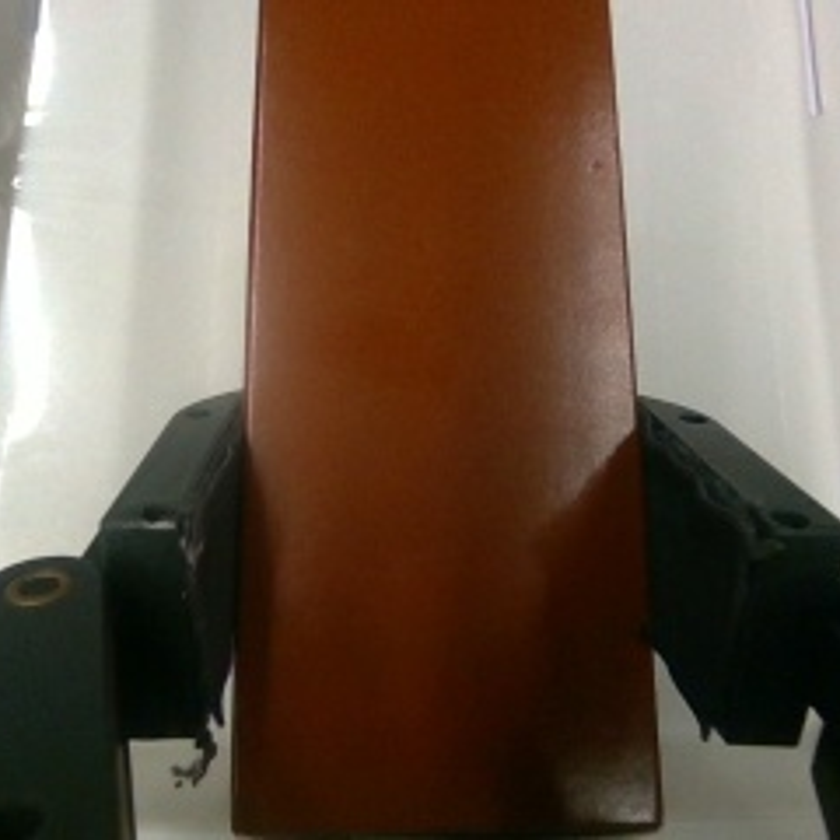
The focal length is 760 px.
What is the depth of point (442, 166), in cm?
8.6
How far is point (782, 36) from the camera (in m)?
0.176
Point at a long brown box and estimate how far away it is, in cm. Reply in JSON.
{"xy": [446, 680], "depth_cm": 7.6}
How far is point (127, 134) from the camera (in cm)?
15.3
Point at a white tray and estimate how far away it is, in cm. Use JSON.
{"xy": [12, 285], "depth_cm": 14.5}
